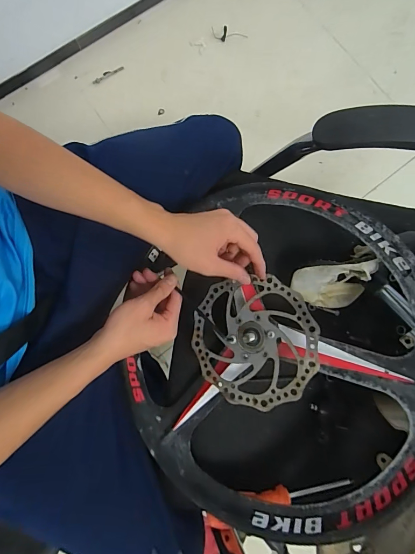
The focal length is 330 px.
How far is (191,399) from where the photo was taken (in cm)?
48.5

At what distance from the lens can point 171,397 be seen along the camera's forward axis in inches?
19.79

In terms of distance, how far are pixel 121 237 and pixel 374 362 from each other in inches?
13.60

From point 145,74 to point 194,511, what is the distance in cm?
104.8

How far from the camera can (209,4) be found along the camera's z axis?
3.132 ft

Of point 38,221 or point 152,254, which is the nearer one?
point 38,221

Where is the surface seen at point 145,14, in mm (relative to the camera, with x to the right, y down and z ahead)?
(-207, -867, 908)

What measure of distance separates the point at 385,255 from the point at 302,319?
0.428ft

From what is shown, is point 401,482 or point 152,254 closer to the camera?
point 401,482

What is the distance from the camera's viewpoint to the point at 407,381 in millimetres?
398

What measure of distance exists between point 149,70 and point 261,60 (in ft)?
1.19

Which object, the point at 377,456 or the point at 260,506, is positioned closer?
the point at 260,506

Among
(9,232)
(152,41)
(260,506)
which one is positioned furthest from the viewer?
(152,41)

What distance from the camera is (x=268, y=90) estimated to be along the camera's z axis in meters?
0.93

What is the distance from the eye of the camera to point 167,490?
0.50 meters

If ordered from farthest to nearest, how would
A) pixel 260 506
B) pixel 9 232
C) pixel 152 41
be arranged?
pixel 152 41
pixel 260 506
pixel 9 232

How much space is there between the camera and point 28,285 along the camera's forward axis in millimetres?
411

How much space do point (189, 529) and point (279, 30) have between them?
4.161ft

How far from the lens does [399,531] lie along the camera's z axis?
417 mm

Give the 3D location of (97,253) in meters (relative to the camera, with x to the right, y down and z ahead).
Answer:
(-0.156, -0.038, 0.446)

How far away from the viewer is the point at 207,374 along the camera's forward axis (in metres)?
0.45

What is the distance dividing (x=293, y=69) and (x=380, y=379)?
3.077 ft

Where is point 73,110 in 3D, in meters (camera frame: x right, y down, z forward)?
(-0.441, -0.546, 0.945)
